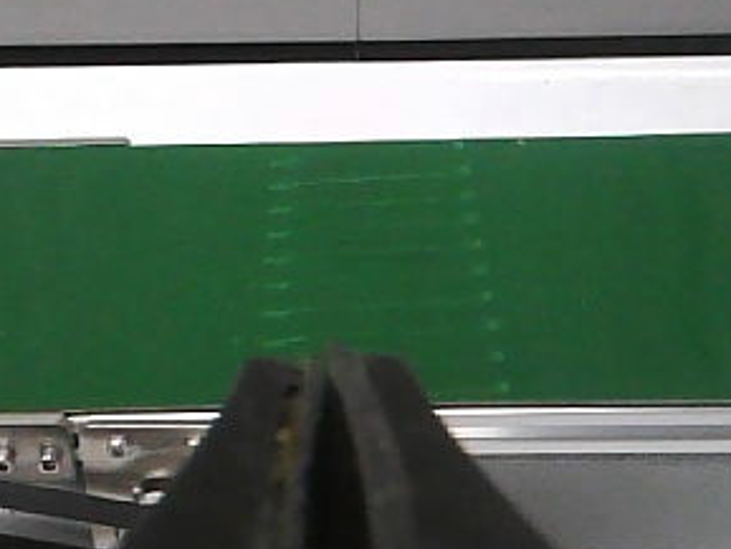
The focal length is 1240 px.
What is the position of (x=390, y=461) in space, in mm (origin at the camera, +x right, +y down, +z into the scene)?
(2, 14, 97)

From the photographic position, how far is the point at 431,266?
452 millimetres

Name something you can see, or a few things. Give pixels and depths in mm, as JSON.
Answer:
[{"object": "belt", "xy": [570, 274], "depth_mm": 447}]

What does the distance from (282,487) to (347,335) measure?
334mm

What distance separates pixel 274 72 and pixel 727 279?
0.324 m

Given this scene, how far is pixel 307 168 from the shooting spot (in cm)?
49.8

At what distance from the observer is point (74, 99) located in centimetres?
66.7

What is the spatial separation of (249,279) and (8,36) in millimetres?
322

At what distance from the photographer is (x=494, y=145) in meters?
0.508

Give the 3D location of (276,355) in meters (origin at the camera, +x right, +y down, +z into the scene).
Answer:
(-0.030, 0.027, 0.420)

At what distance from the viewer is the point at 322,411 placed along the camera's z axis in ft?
0.370

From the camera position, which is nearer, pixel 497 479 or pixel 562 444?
pixel 562 444

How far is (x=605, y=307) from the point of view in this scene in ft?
1.425

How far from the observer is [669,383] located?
40.8cm

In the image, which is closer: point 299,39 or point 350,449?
point 350,449

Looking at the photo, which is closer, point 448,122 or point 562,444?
point 562,444

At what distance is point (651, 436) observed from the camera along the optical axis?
406 mm

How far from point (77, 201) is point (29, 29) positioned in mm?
244
